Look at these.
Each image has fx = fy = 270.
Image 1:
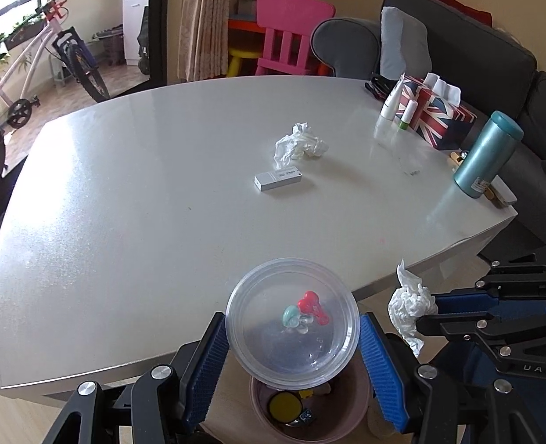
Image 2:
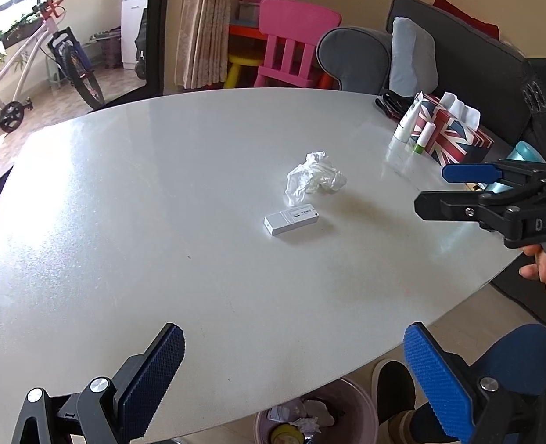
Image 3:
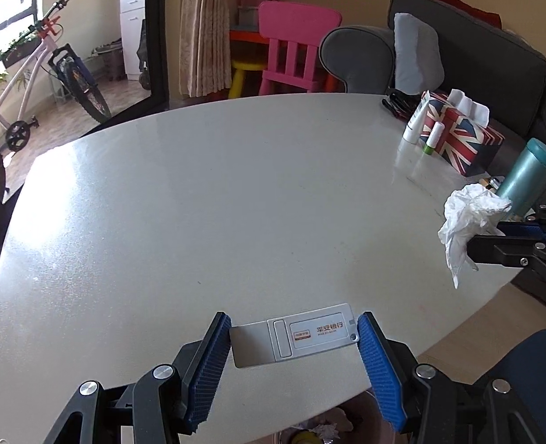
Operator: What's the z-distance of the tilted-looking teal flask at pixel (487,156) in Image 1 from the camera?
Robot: approximately 32.8 centimetres
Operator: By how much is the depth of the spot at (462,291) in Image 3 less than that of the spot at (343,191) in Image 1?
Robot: 9.0 centimetres
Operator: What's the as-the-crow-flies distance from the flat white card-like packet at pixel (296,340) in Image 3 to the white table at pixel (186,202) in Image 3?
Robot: approximately 24.4 centimetres
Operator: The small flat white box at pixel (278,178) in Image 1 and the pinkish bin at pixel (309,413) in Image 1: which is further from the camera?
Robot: the pinkish bin
